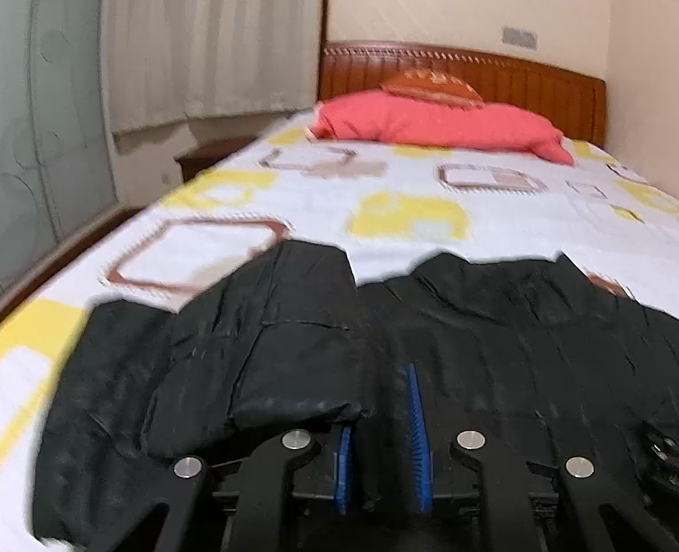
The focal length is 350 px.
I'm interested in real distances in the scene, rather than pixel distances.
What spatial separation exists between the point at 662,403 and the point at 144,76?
2.174m

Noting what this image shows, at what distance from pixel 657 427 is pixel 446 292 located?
0.749 feet

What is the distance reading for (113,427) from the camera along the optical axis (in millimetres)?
183

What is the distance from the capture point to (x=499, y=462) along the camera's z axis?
6.4cm

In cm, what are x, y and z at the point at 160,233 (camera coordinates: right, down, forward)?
(-29.3, -7.0, 52.7)

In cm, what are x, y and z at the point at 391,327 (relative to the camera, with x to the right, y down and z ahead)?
(4.0, 4.1, 27.8)

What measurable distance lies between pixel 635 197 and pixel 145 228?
1.155 metres

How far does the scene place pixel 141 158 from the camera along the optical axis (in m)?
1.785

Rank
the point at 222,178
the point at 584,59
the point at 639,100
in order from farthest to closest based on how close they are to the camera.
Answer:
the point at 584,59, the point at 639,100, the point at 222,178

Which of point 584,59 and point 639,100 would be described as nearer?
point 639,100

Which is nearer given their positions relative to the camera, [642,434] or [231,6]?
[642,434]

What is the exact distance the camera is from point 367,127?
1058 mm

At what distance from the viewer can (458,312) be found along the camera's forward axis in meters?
0.302

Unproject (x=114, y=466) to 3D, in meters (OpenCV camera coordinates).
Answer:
(-0.142, 0.112, 0.162)

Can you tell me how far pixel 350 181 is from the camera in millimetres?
704

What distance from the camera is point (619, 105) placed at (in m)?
1.052

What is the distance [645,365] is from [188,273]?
0.503 metres

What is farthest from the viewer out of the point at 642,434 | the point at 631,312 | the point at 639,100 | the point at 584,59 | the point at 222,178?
the point at 584,59

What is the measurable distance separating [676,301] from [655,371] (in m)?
0.220

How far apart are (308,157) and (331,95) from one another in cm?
70.4

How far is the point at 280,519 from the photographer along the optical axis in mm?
55

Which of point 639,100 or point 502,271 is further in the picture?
point 639,100

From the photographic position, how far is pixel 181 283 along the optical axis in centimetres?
40.0
